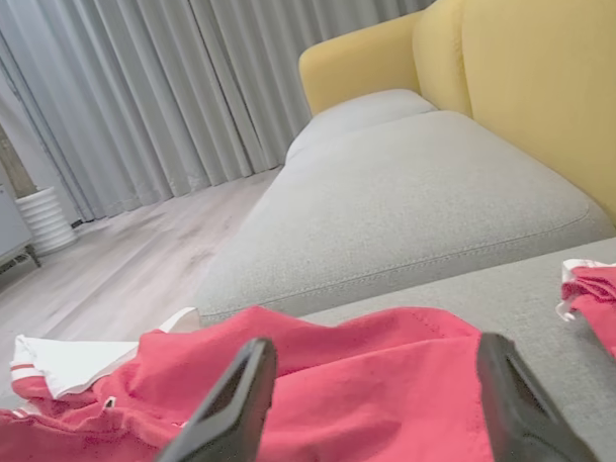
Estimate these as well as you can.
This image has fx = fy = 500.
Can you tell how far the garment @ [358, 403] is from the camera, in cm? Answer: Its depth is about 23.8 cm.
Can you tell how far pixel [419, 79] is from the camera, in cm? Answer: 252.3 cm from the camera.
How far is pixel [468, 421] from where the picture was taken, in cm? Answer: About 21.3 cm from the camera.
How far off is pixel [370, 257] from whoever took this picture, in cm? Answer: Looks like 59.3 cm.
